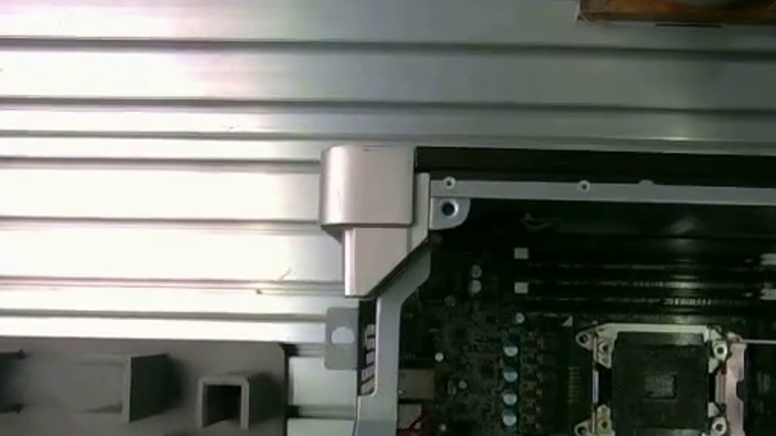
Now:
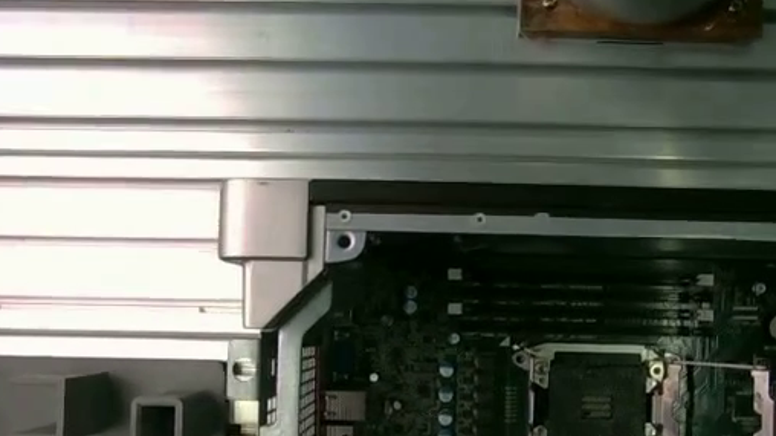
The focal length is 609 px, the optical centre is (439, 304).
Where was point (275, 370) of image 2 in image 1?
[371, 340]
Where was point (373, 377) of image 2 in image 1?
[438, 356]
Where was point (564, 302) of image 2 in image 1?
[627, 282]
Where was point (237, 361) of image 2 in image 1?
[337, 331]
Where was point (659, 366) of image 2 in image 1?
[722, 346]
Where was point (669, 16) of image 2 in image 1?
out of view
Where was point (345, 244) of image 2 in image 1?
[449, 211]
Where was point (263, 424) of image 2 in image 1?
[359, 394]
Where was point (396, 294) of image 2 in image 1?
[461, 274]
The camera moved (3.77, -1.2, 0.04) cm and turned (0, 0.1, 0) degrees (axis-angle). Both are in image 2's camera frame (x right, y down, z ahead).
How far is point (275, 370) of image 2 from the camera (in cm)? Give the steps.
Match in image 1: (371, 340)
Lens distortion: small
With the camera's turn undone = (371, 340) rotated by (0, -0.1, 0) degrees = (370, 340)
Parallax in x = 370 - 275 = 95 px
Pixels from centre = 370 - 439 = -69 px
Depth = (focal length * move right - pixels from centre * move ahead) / parallax = (609 * 3.77 - (-69) * 0.04) / 95 = (2295.93 - (-2.76)) / 95 = 2298.69 / 95 = 24.2 cm
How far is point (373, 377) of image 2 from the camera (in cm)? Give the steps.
Match in image 1: (438, 356)
Lens distortion: small
With the camera's turn undone = (438, 356) rotated by (0, -0.1, 0) degrees = (437, 356)
Parallax in x = 437 - 373 = 64 px
Pixels from centre = 437 - 439 = -2 px
Depth = (focal length * move right - pixels from centre * move ahead) / parallax = (609 * 3.77 - (-2) * 0.04) / 64 = (2295.93 - (-0.08)) / 64 = 2296.01 / 64 = 35.9 cm
